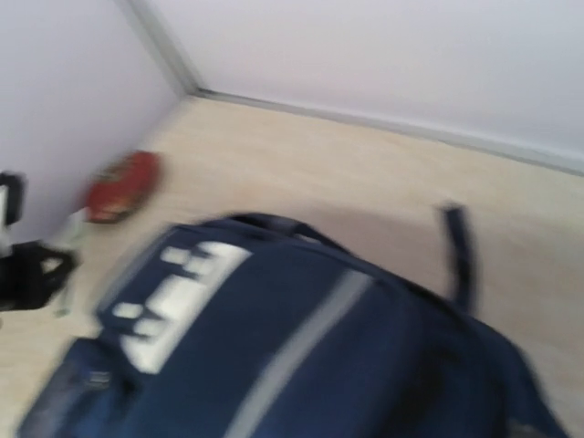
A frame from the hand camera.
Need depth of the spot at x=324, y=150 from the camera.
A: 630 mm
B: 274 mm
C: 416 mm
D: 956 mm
A
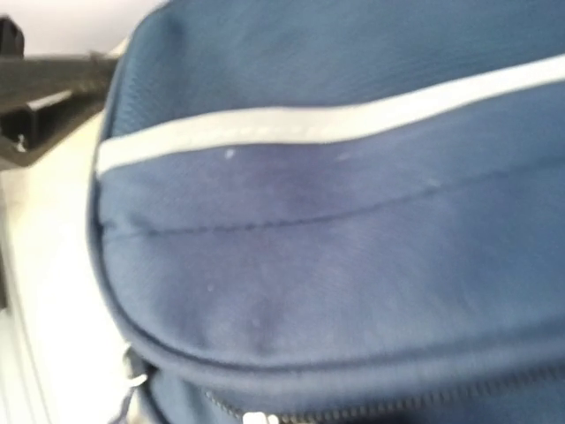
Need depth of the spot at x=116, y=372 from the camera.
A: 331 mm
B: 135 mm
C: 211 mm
A
